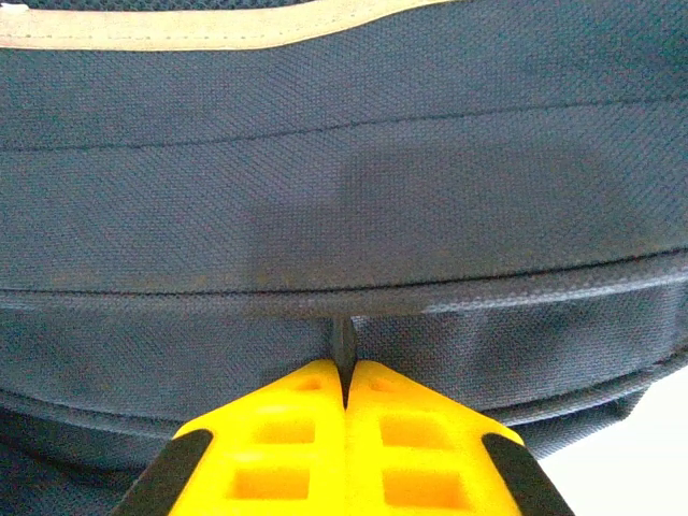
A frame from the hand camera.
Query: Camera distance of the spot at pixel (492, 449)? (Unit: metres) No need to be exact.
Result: roughly 0.06 m
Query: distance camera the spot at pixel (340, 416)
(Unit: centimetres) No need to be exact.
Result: roughly 7 cm
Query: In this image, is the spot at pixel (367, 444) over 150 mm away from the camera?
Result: no
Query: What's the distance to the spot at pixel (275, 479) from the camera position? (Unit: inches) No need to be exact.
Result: roughly 2 in
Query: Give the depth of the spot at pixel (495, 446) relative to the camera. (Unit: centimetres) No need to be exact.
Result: roughly 6 cm
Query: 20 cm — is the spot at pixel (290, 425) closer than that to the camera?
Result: yes
